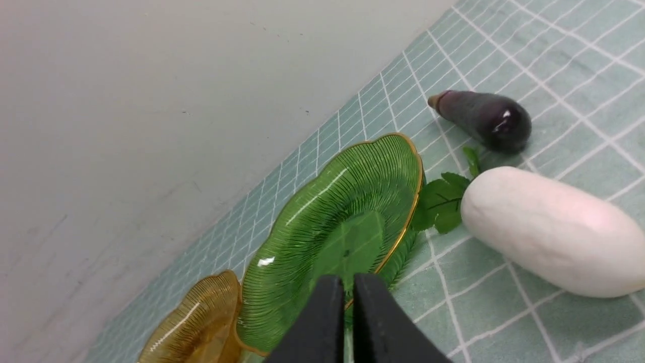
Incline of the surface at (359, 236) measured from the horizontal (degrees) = 1
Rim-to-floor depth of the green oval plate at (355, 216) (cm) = 4.0
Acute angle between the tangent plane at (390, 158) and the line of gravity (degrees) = 40
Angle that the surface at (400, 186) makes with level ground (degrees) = 17
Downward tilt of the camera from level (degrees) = 20
